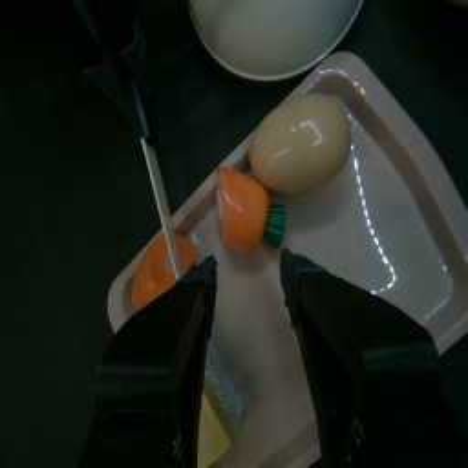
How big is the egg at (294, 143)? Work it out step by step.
True size ≈ 5.4 cm
Opposite edges: (251, 143), (350, 143)
Size in pixels = 350 - 251 = 99 px
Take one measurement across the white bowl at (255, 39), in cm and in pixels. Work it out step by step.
True size ≈ 8.7 cm
Opposite edges: (202, 40), (339, 40)
Size in pixels = 339 - 202 = 137 px
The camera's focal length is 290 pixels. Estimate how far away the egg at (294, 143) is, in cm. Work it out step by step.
Depth = focal length * true size / size in pixels = 290 * 5.4 / 99 = 15.8 cm
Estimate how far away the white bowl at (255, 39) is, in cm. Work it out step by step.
Depth = focal length * true size / size in pixels = 290 * 8.7 / 137 = 18.4 cm
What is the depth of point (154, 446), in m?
0.07
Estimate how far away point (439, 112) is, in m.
0.17
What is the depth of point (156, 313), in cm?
9.2
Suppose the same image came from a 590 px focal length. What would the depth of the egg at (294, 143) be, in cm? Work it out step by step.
Depth = focal length * true size / size in pixels = 590 * 5.4 / 99 = 32.2 cm
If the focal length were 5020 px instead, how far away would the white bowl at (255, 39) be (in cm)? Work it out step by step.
Depth = focal length * true size / size in pixels = 5020 * 8.7 / 137 = 318.8 cm
